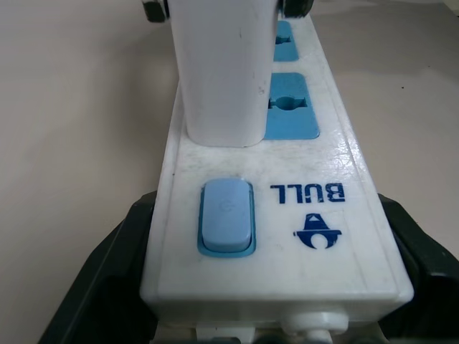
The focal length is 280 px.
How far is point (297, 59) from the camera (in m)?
0.11
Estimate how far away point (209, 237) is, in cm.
6.1
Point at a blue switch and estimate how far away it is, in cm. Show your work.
Pixel: (226, 218)
Edge pixels: (226, 178), (226, 256)
Span in the image = 256 - 178 = 78 px
Physical span ≈ 1.8 cm
Distance from the camera = focal length * physical span / span in the image = 280 * 1.8 / 78 = 6.5 cm
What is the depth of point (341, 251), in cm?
6.1
